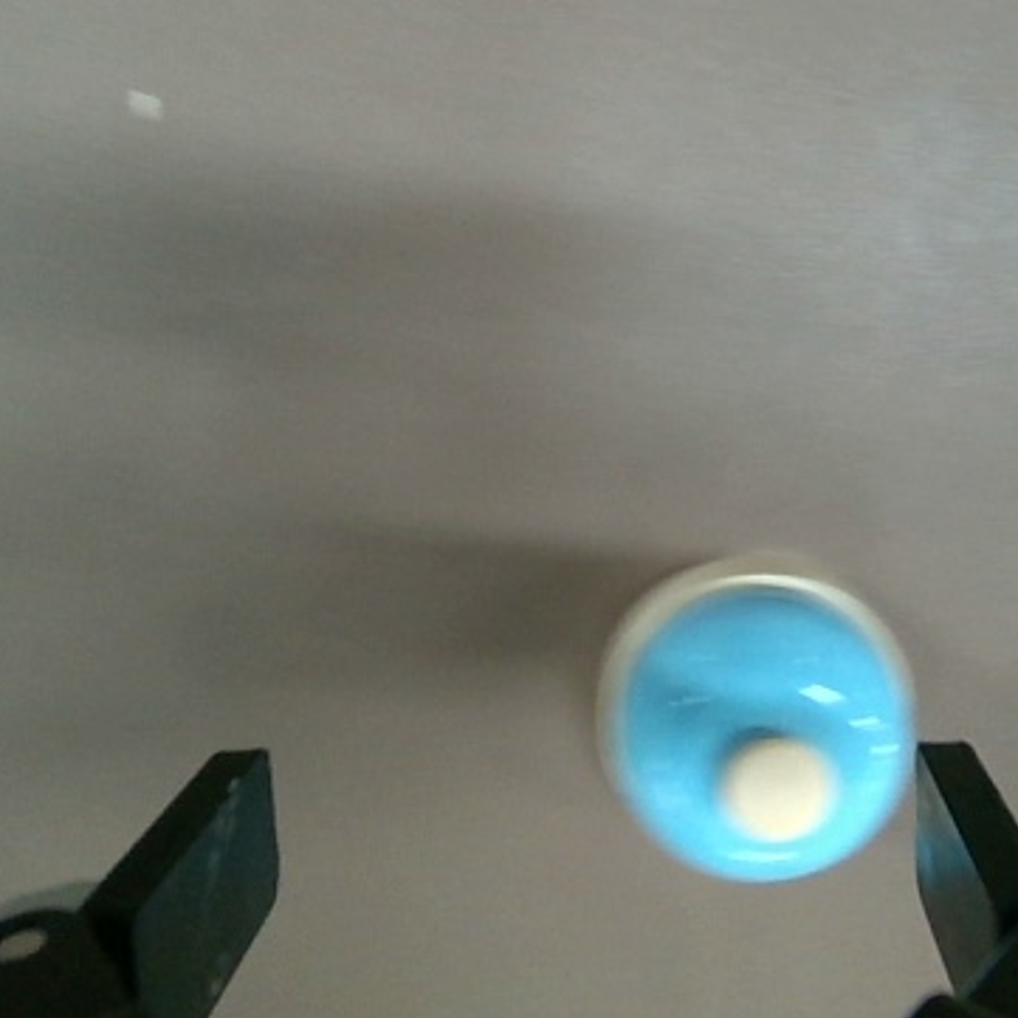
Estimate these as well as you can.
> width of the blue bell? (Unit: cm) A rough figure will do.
around 7 cm
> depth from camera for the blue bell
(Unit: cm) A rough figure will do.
around 20 cm
